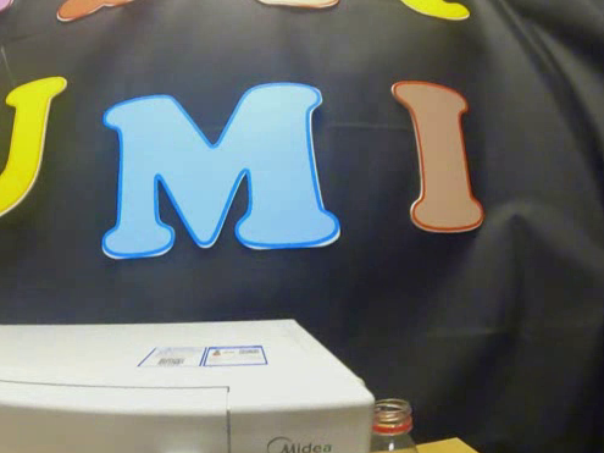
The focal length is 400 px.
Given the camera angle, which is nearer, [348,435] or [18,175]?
[348,435]

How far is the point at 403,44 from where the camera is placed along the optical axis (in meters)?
0.652

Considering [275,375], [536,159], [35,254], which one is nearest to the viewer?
[275,375]

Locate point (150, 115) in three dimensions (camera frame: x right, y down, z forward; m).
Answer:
(-0.228, -0.216, 0.592)

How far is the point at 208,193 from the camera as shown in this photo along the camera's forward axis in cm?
57.3

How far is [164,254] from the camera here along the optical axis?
553 millimetres

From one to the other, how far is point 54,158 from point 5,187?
0.104 m

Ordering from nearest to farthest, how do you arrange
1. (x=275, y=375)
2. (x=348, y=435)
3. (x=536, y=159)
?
1. (x=348, y=435)
2. (x=275, y=375)
3. (x=536, y=159)

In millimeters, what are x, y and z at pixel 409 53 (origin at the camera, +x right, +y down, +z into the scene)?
(207, -369, 649)

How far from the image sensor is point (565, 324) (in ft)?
1.754

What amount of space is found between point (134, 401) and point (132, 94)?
1.998ft

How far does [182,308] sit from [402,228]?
350mm

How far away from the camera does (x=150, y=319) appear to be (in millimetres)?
533

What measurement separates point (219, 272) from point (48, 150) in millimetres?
378

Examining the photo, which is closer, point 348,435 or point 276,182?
point 348,435

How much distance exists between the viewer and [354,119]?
614 mm

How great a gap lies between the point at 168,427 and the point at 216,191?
1.525 feet

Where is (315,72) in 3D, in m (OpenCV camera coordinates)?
(0.034, -0.297, 0.626)

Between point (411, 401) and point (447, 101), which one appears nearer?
point (411, 401)

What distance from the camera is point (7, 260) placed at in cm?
51.6

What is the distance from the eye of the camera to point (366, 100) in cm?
62.2

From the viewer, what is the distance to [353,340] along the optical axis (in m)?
0.549

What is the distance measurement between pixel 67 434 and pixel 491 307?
23.72 inches
